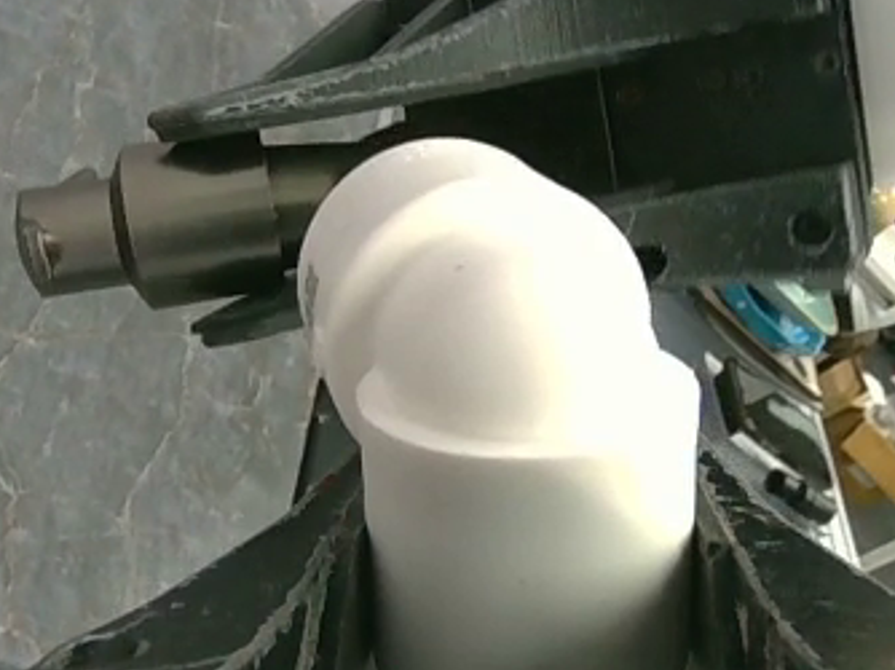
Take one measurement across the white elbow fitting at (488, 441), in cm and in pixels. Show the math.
Actual size ≈ 3.3 cm
Edges: (364, 468), (696, 397)
Size in the image = √((696 − 364)² + (468 − 397)²) = 340 px
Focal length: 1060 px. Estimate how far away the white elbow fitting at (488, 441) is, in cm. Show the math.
Depth = focal length × actual size ÷ size in the image = 1060 × 3.3 ÷ 340 = 10.3 cm
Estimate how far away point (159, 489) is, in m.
0.438
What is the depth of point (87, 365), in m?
0.443
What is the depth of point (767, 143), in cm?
21.1
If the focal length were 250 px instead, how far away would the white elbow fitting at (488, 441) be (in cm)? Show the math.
Depth = focal length × actual size ÷ size in the image = 250 × 3.3 ÷ 340 = 2.4 cm
